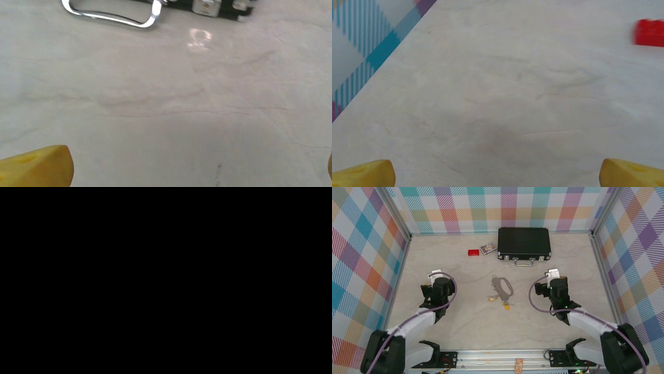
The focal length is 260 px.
The curved silver handle at [107, 15] is to the right of the end effector, true?
=> nope
remaining end effector advance to the curved silver handle at [107, 15]? (Unit: meters) Leave out the unit.
=> 0.193
